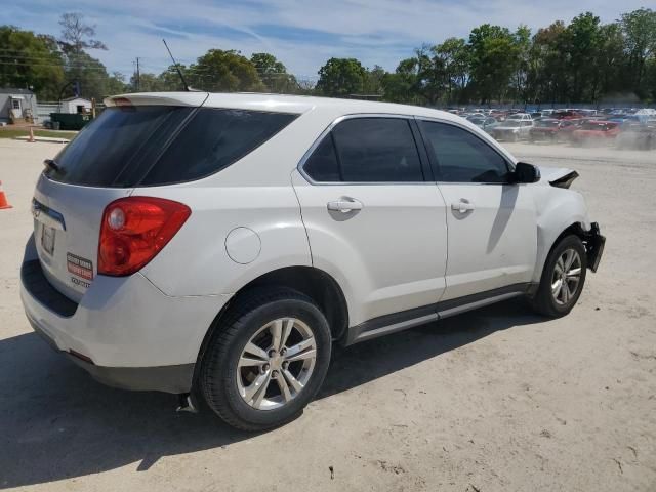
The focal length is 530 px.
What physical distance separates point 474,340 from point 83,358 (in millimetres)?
2919

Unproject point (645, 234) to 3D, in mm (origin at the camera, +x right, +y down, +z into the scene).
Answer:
(4761, -177, 7926)

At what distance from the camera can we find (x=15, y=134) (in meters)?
36.4

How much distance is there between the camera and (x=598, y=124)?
105ft

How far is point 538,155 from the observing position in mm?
24016

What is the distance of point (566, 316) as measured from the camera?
481 cm

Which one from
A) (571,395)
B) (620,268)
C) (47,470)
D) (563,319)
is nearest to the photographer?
(47,470)

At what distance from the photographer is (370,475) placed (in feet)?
8.64

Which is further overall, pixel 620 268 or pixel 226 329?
pixel 620 268

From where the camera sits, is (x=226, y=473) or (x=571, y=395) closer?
(x=226, y=473)

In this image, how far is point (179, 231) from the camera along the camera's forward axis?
97.3 inches

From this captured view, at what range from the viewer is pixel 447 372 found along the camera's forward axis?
371 centimetres

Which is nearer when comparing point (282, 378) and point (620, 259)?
point (282, 378)

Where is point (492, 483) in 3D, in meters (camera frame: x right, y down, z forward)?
(0.81, 1.16, 2.59)

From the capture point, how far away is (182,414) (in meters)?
3.12

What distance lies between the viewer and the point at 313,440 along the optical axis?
290 centimetres

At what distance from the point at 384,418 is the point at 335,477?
598 mm

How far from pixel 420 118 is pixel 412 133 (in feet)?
0.54

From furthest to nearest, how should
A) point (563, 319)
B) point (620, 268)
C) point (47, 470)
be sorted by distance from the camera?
point (620, 268) > point (563, 319) > point (47, 470)

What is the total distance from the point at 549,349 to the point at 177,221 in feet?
10.1

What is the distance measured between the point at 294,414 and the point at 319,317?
0.61 meters

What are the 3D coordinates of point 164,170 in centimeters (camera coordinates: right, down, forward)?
(-79, -37, 257)

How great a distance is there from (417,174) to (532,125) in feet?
124
